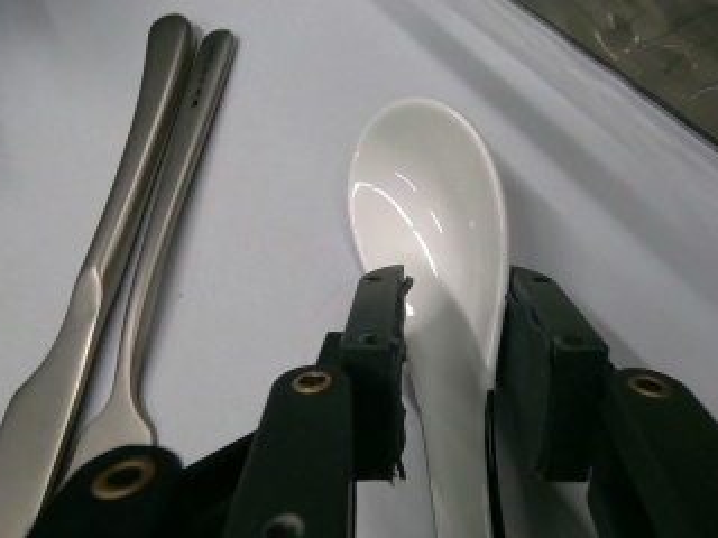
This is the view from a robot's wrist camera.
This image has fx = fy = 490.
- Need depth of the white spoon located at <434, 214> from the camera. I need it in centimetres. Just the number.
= 9.9
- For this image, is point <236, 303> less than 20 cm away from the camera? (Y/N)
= Y
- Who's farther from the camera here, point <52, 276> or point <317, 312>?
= point <52, 276>
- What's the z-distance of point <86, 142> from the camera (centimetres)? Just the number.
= 17.7
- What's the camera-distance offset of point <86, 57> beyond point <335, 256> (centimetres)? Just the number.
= 7.3
